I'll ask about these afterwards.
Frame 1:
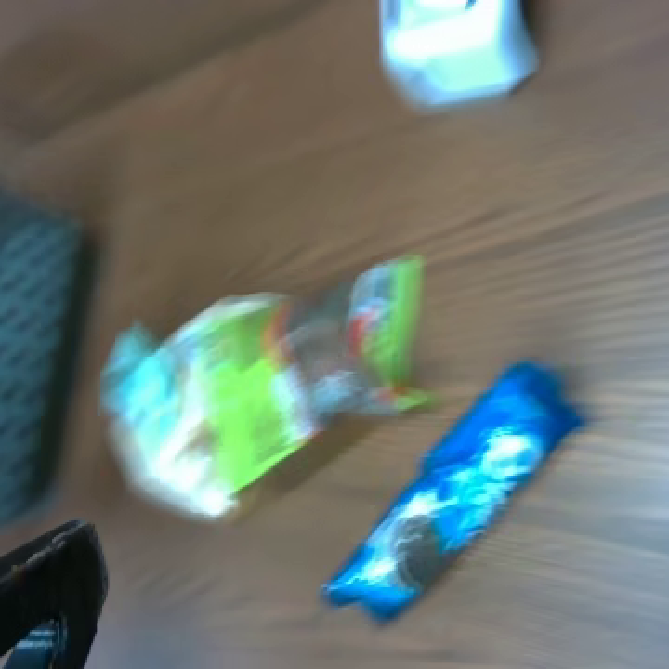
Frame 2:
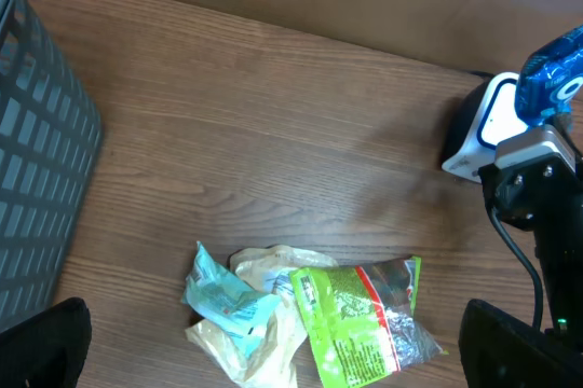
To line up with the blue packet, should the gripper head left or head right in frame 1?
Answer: right
